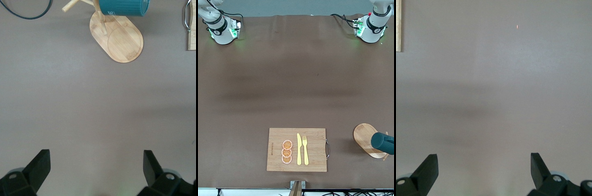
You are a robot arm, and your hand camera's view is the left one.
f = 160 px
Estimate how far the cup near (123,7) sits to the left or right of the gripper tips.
4.7cm right.
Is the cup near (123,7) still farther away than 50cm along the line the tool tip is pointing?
Nope.
